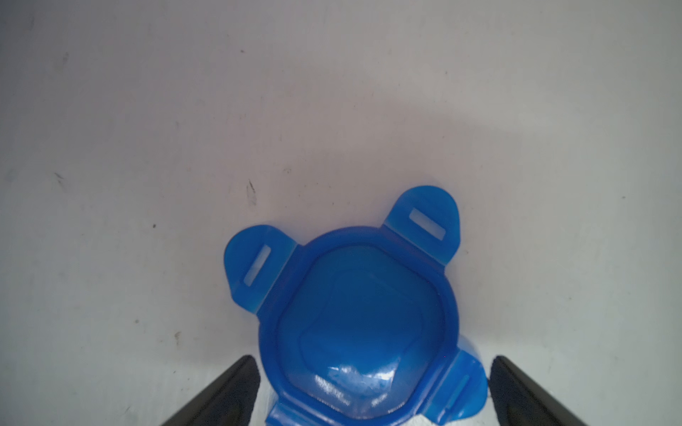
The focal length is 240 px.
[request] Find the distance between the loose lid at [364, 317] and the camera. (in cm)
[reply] 10.1
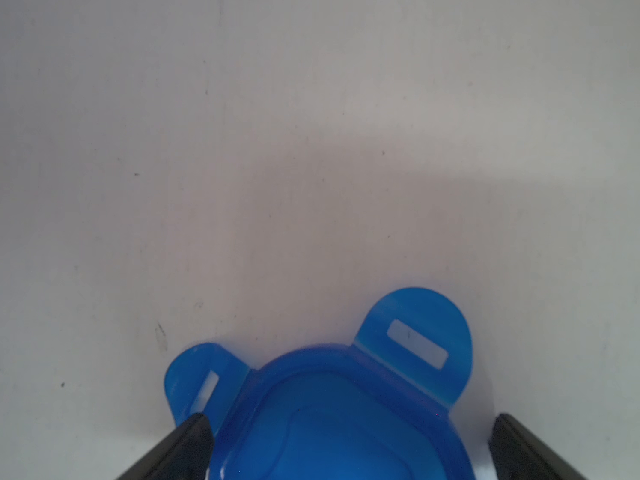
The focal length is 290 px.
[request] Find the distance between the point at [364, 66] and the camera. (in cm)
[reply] 10.1
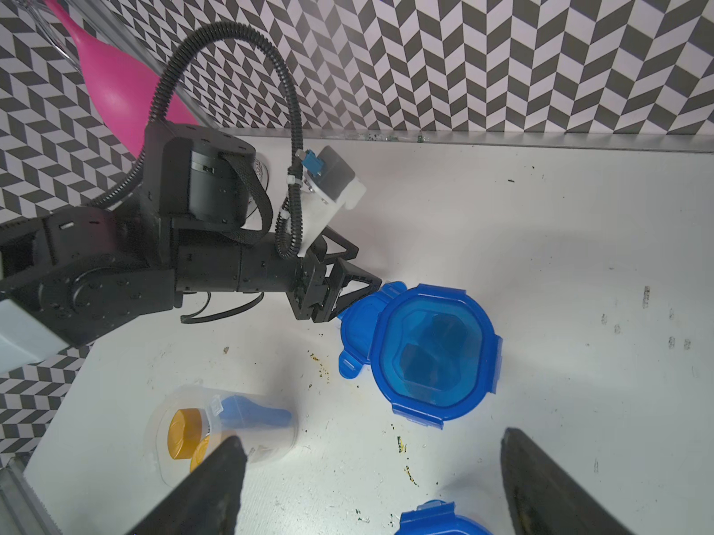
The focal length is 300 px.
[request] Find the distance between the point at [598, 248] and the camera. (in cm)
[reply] 32.3
